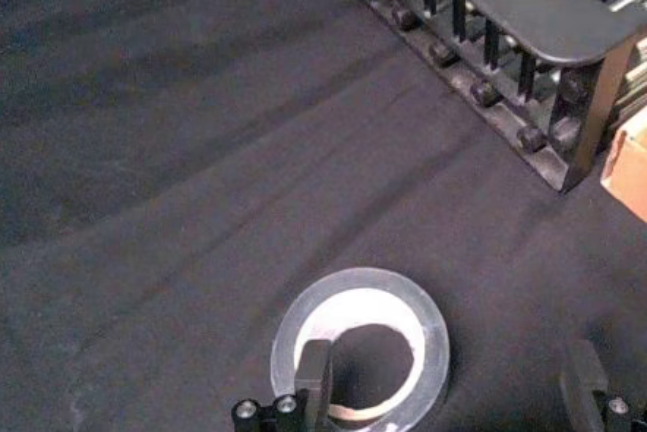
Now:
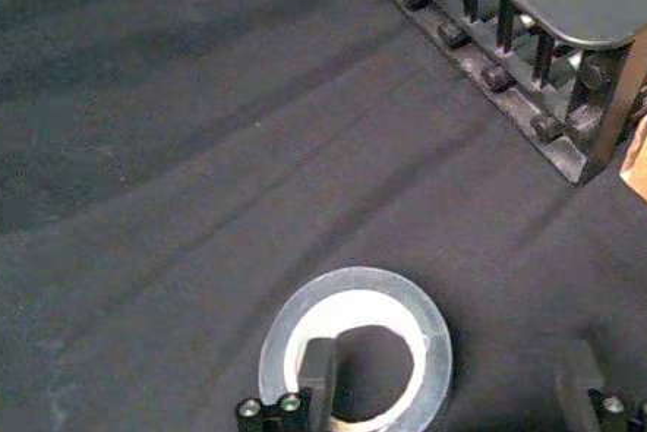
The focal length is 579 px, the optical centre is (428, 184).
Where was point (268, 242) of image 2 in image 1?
[273, 249]
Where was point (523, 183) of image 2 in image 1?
[511, 191]
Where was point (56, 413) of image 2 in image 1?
[75, 413]
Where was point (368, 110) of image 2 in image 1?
[365, 125]
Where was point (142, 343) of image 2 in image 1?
[156, 345]
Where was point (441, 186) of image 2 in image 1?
[435, 195]
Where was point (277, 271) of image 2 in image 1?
[282, 276]
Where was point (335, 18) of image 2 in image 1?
[333, 39]
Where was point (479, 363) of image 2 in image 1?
[473, 358]
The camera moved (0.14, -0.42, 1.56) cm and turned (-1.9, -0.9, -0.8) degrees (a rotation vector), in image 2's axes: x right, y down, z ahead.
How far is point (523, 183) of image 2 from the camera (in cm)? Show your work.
Same point in image 1: (511, 191)
Lens distortion: small
With the camera's turn undone = (511, 191) rotated by (1.9, 0.9, 0.8) degrees = (520, 173)
Shift in y = 173 - 183 = -10 px
Pixels from centre = 173 - 184 = -11 px
Depth = (focal length * move down - pixels from centre * move ahead) / shift = (579 * (-0.42) - (-11) * 1.56) / (-10) = (-243.18 - (-17.16)) / (-10) = -226.02 / (-10) = 22.6 cm
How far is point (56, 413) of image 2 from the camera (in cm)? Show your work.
Same point in image 1: (75, 413)
Lens distortion: small
With the camera's turn undone = (75, 413) rotated by (1.9, 0.9, 0.8) degrees = (89, 384)
Shift in x = 89 - 56 = 33 px
Pixels from centre = 89 - 428 = -339 px
Depth = (focal length * move right - pixels from centre * move ahead) / shift = (579 * 0.14 - (-339) * 1.56) / 33 = (81.06 - (-528.84)) / 33 = 609.9 / 33 = 18.5 cm
